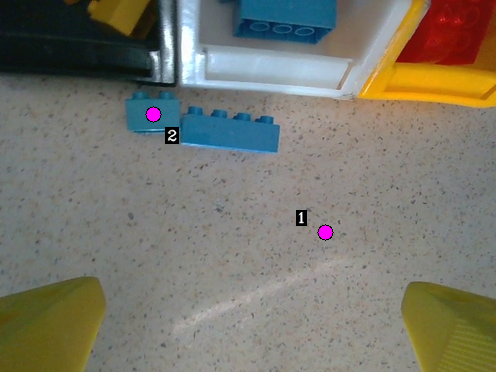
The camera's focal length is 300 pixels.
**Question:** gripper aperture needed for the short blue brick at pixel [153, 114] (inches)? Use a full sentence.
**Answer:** Measured across, the short blue brick at pixel [153, 114] comes to 0.8 in.

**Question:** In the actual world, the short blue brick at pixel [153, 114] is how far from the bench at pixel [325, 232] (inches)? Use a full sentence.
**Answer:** The distance separating the short blue brick at pixel [153, 114] and the bench at pixel [325, 232] is roughly 6.3 in.

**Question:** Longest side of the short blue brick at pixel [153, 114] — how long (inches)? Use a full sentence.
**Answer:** Taking its longest dimension, the short blue brick at pixel [153, 114] measures about 1.3 in.

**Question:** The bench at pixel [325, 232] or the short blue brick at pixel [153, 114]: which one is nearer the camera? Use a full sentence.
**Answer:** The bench at pixel [325, 232] and the short blue brick at pixel [153, 114] differ in depth, and the closer of them is the short blue brick.

